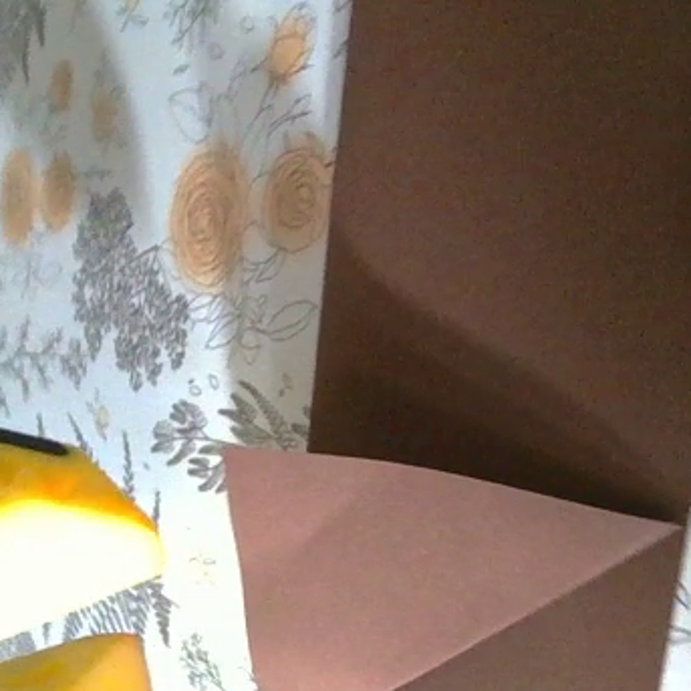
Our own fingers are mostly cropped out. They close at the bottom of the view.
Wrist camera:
Tell me the sideways offset of the flowered table cover @ <79, 250> relative to the end effector. I need it in mm. No need to be exact.
Answer: Left by 124 mm
Is the flowered table cover @ <79, 250> beyond where the jaws end up after a 100 mm advance along their pointing direction? (yes/no)
Answer: Yes
